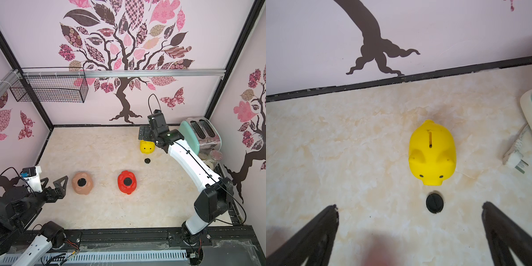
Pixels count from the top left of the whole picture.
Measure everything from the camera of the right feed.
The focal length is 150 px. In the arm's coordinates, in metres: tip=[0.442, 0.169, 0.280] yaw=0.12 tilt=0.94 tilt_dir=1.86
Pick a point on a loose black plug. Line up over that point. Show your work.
Loose black plug: at (434, 202)
Where the gripper would land: (437, 209)
Error right in the picture: about -0.004 m
Error up in the picture: about 0.013 m
Picture right, in the arm's axes = (cos(yaw), sin(yaw)) = (cos(0.12), sin(0.12)) = (0.993, 0.120)
Picture up, in the arm's axes = (-sin(yaw), cos(yaw)) = (-0.120, 0.993)
Move = error right * picture right + error up * picture up = -0.004 * (0.993, 0.120) + 0.013 * (-0.120, 0.993) = (-0.006, 0.012) m
Target = tip + move = (0.442, 0.169) + (-0.006, 0.012) = (0.436, 0.181) m
Distance to move = sqrt((-0.006)^2 + 0.012^2) = 0.013 m
Lined up to begin with (within 0.02 m)? 0.013 < 0.02, so yes
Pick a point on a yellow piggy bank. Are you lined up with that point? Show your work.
Yellow piggy bank: at (432, 152)
Where the gripper would land: (437, 209)
Error right in the picture: about 0.004 m
Error up in the picture: about 0.086 m
Picture right, in the arm's axes = (cos(yaw), sin(yaw)) = (cos(0.12), sin(0.12)) = (0.993, 0.120)
Picture up, in the arm's axes = (-sin(yaw), cos(yaw)) = (-0.120, 0.993)
Move = error right * picture right + error up * picture up = 0.004 * (0.993, 0.120) + 0.086 * (-0.120, 0.993) = (-0.006, 0.086) m
Target = tip + move = (0.442, 0.169) + (-0.006, 0.086) = (0.436, 0.255) m
Distance to move = sqrt((-0.006)^2 + 0.086^2) = 0.086 m
Lined up (within 0.02 m)? 0.086 >= 0.02, so no
